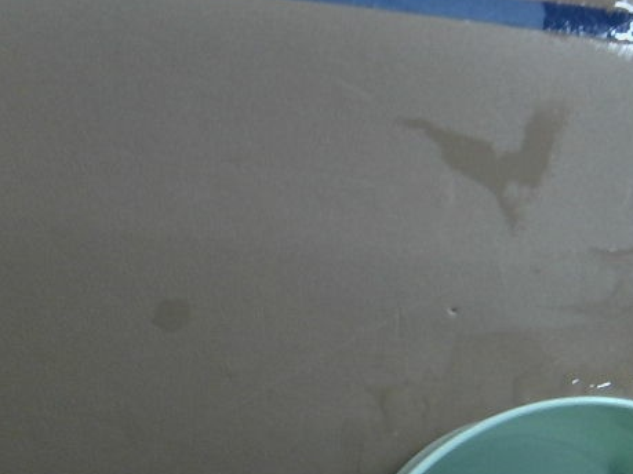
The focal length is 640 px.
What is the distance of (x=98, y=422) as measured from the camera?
0.179 m

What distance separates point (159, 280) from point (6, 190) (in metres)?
0.050

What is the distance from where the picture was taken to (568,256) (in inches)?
7.54

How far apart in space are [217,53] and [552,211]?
111 mm

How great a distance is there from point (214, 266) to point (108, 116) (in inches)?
2.11

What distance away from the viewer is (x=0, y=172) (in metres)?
0.186

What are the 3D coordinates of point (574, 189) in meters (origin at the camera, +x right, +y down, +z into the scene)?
(0.079, -0.015, 0.194)

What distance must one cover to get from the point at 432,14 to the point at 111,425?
0.153 meters

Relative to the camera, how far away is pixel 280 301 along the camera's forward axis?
18.6 centimetres

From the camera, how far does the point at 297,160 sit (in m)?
0.191

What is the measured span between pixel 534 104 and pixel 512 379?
3.32 inches

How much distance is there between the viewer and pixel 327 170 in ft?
0.627

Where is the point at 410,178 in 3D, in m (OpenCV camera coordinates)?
(0.028, -0.018, 0.192)

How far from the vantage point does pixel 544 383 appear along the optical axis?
7.35 inches

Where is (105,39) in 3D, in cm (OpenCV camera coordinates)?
(-6.2, -5.8, 19.3)

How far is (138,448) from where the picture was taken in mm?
179

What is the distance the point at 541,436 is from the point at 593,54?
0.118m

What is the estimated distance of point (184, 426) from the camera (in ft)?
0.591
